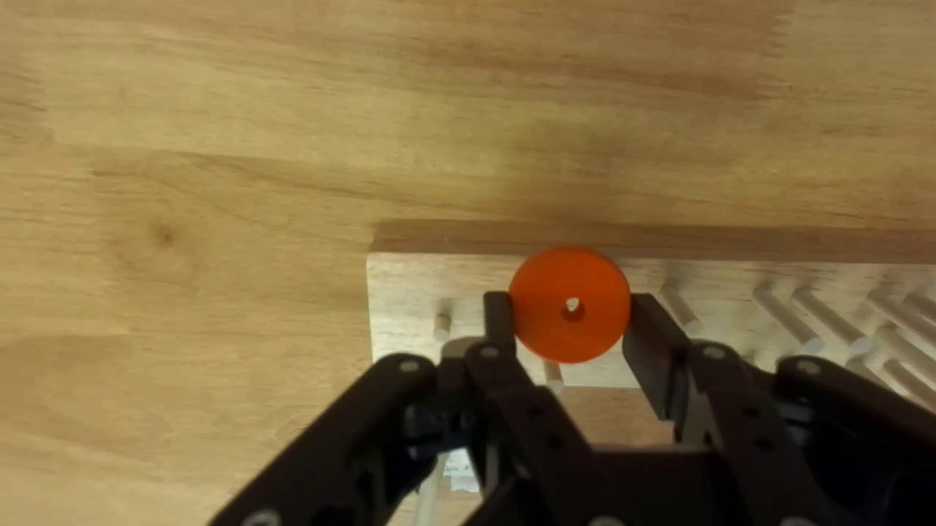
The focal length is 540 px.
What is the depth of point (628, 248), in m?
0.193
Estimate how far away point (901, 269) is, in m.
0.185
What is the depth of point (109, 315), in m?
0.214
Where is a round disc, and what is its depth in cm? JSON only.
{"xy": [567, 274], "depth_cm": 16.5}
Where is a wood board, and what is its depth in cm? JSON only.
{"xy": [409, 280], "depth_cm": 19.5}
